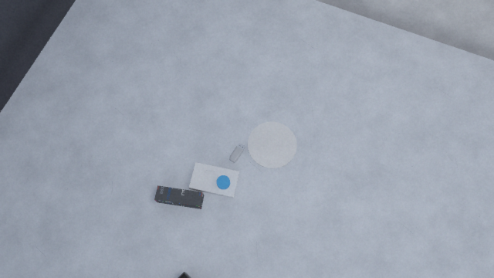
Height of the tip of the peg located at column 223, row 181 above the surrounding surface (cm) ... 1
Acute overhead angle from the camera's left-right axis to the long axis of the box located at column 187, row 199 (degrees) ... 9
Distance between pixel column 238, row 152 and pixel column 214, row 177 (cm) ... 7
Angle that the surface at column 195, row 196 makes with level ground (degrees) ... 0
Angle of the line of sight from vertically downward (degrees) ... 20
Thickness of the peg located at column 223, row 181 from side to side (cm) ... 3
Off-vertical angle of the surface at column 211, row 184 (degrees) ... 90
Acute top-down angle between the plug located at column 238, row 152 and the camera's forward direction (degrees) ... 32
